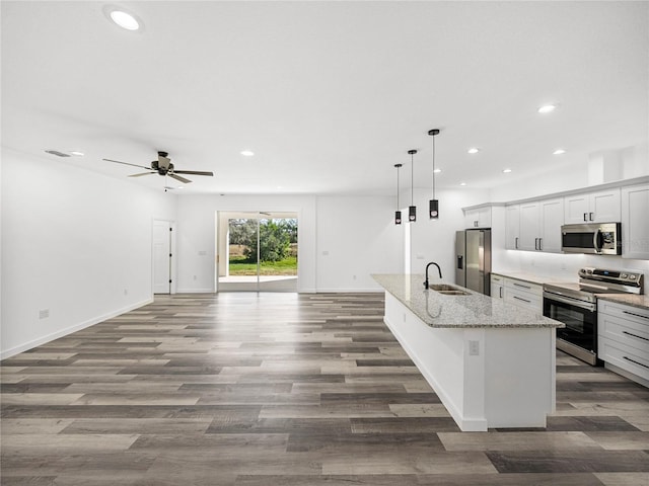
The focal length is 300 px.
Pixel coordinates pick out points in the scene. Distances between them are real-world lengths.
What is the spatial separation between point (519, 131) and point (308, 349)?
3617 millimetres

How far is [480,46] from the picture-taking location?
5.85ft

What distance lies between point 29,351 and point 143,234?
3084mm

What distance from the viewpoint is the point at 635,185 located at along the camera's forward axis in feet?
11.1

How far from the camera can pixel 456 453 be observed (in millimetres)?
2094

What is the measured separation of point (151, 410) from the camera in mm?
2621

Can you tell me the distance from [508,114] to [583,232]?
2336 mm

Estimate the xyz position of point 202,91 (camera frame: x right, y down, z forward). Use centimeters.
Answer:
(-96, -120, 236)

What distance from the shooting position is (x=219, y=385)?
3074mm

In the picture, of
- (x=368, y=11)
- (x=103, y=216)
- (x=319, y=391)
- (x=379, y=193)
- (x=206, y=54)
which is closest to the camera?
(x=368, y=11)

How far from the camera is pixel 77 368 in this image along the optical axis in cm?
348

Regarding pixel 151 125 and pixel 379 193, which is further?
pixel 379 193

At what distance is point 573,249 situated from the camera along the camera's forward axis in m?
4.16

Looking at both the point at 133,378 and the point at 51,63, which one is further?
the point at 133,378

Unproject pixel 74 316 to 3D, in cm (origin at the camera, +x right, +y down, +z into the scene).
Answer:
(-403, 118, 482)

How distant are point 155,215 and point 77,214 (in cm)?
224

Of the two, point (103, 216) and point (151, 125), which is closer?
point (151, 125)

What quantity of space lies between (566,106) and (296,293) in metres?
6.74

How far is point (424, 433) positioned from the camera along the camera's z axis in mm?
2295

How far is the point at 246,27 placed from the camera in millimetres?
1641

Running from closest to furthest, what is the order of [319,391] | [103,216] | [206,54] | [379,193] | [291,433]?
[206,54] < [291,433] < [319,391] < [103,216] < [379,193]

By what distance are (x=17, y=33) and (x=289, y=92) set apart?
1609 mm

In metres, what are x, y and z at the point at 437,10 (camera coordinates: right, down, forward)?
(0.57, -1.18, 1.51)
